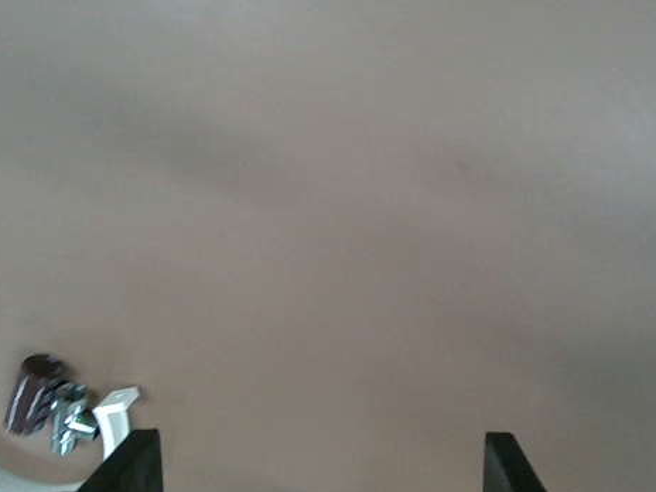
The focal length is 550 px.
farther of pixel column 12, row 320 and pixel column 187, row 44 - Pixel column 12, row 320.
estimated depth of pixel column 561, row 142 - 34.6 cm.
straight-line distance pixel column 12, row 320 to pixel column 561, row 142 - 42.9 cm.
